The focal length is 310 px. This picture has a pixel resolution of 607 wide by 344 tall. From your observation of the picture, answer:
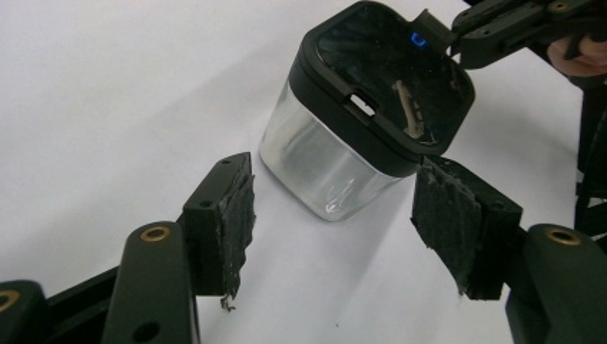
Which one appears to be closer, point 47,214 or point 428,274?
point 47,214

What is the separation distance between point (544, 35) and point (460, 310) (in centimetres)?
16.8

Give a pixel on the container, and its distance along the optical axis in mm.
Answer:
(337, 161), 143 mm

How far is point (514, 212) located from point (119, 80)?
204 mm

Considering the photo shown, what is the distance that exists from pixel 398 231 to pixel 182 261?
6.52 inches

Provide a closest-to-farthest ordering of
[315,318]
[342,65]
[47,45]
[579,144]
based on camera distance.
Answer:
[342,65], [315,318], [47,45], [579,144]

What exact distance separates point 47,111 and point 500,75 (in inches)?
16.15

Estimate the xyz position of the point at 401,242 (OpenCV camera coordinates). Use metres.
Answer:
(0.063, 0.045, 0.198)

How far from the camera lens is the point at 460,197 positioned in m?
0.078

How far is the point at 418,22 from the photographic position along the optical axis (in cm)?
15.8

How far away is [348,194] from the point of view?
15.8 centimetres

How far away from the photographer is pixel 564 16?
0.163 meters

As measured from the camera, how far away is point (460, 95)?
14.0 cm

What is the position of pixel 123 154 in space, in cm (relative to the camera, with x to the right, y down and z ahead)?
(-9.5, -1.0, 16.4)

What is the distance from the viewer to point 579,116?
0.368 metres

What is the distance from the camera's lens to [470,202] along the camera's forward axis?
7.4 centimetres

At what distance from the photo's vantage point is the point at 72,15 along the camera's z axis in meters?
0.194

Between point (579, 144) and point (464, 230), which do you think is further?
point (579, 144)
